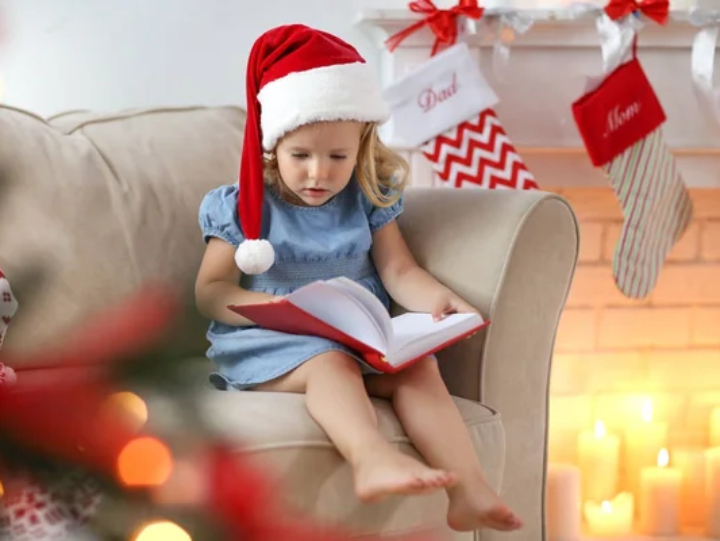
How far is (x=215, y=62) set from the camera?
2349 millimetres

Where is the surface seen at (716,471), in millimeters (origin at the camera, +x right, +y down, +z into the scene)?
(774, 435, 2295)

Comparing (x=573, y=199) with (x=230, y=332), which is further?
(x=573, y=199)

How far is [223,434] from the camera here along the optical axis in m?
0.32

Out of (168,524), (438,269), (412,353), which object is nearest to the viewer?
(168,524)

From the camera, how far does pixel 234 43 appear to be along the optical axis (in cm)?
235

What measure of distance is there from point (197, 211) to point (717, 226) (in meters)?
1.38

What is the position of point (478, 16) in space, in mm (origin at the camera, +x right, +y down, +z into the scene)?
(250, -533, 2217)

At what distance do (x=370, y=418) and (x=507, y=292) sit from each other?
1.27ft

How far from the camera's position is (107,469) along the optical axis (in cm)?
31

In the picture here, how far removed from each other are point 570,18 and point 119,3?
98cm

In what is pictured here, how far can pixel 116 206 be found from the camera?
1.79m

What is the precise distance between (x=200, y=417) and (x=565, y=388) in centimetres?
231

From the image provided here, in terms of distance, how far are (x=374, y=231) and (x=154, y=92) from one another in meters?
0.85

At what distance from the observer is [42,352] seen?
59.8 inches

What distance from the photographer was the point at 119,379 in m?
0.30

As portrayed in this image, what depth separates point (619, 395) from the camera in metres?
2.56

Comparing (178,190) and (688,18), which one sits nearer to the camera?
(178,190)

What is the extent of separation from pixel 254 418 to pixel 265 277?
0.44 metres

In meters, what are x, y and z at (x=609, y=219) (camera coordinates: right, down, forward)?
(0.60, -0.12, 2.53)

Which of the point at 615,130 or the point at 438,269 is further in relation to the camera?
the point at 615,130

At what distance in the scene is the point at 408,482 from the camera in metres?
1.14

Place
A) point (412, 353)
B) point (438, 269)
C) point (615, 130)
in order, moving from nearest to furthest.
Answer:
point (412, 353) → point (438, 269) → point (615, 130)
